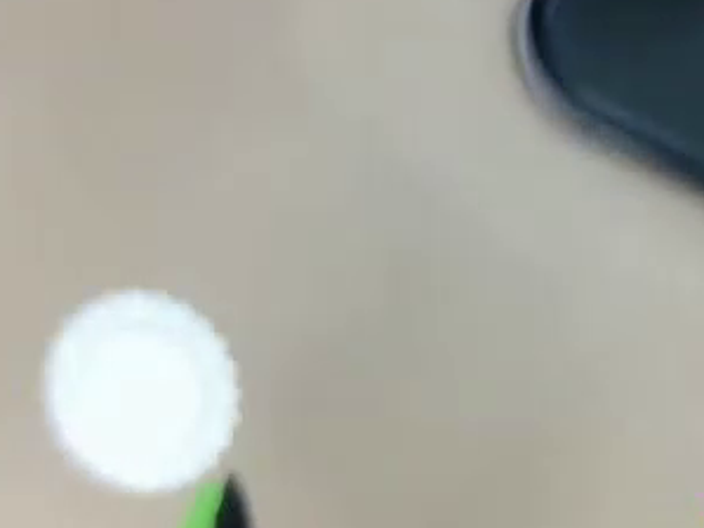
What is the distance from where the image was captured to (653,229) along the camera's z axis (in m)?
0.40

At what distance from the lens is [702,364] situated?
399mm

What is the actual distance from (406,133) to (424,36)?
0.05 meters

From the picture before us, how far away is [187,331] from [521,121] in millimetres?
195

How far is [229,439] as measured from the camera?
0.42 metres

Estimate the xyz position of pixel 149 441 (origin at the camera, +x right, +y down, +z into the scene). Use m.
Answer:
(-0.104, 0.091, 0.428)

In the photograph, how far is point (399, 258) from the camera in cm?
41.4

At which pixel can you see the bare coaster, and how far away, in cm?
(140,385), 42.7 cm

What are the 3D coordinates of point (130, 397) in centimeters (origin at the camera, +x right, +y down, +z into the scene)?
(-11.4, 6.9, 42.8)

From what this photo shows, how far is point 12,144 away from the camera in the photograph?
43.4cm

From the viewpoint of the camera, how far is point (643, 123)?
397 mm

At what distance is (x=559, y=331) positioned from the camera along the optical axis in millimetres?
406

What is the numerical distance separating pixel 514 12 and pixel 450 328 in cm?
15.8

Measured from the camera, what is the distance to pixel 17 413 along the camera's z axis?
0.44 metres

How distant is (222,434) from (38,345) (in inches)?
4.29
